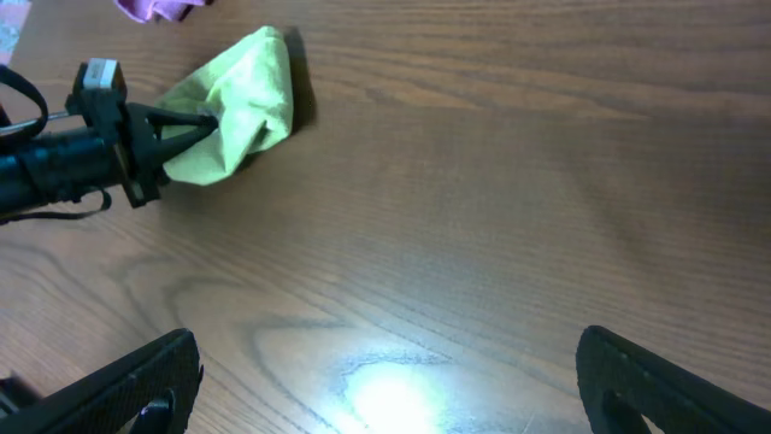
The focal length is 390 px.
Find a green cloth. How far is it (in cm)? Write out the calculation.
Position in the image: (236, 89)
Opposite edges: (200, 67), (255, 150)
Apparent size = √((255 - 200)² + (150 - 67)²) = 100 px
True size ≈ 10.0 cm
Distance = focal length · true size / apparent size = 390 · 10.0 / 100 = 39.0 cm
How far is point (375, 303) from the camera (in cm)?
29.4
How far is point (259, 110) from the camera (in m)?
0.347
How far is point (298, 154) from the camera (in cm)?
35.5
